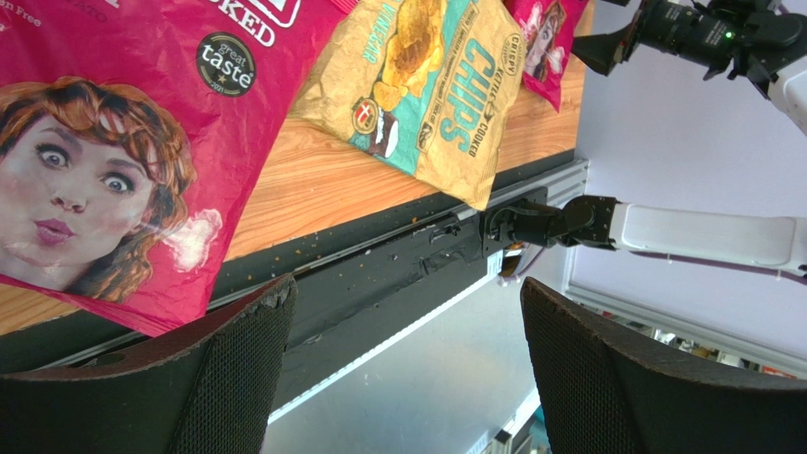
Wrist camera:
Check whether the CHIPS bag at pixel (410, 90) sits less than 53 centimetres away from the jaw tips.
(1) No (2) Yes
(2)

